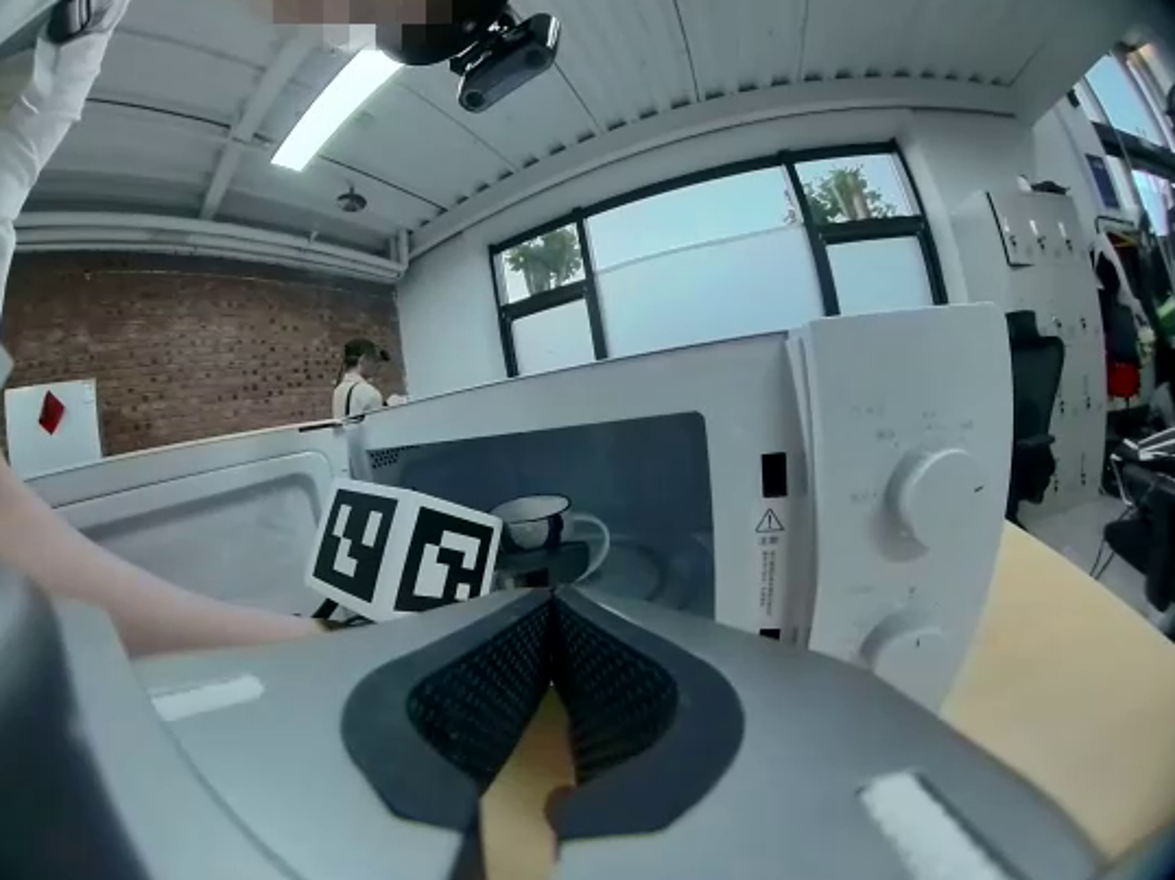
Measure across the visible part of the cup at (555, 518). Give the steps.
Real span: about 5.1 cm
Edge pixels: (542, 550), (565, 498)
Span in the image = sqrt((565 - 542)^2 + (550 - 498)^2) = 57 px
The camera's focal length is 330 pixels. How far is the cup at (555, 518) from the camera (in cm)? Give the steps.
Depth = focal length * real span / span in the image = 330 * 5.1 / 57 = 29.5 cm
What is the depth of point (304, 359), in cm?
243.8
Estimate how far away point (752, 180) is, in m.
1.900
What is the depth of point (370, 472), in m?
0.284
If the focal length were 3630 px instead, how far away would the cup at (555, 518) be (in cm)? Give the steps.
Depth = focal length * real span / span in the image = 3630 * 5.1 / 57 = 324.8 cm
